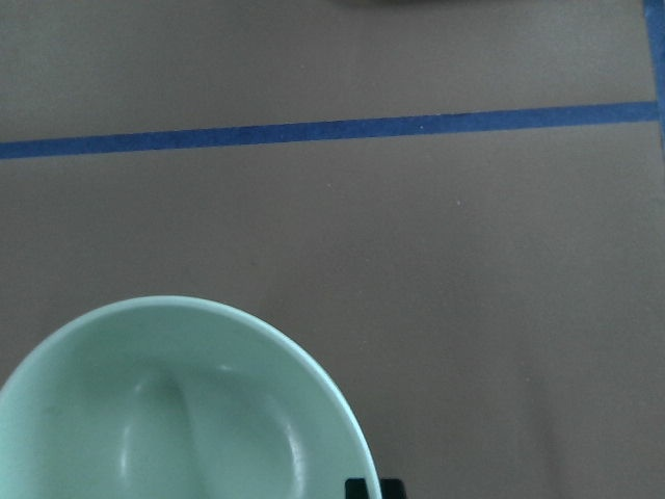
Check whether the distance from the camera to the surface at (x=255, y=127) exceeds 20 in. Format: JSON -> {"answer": false}
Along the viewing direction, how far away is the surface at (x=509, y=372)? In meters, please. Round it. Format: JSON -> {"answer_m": 0.21}
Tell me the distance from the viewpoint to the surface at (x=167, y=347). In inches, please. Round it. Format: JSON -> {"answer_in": 8}
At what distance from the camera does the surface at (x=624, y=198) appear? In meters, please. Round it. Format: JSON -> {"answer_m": 0.22}
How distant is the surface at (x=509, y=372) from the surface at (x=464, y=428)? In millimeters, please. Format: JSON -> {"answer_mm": 31}
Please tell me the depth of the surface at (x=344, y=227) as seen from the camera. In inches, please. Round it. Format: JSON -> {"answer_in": 9}
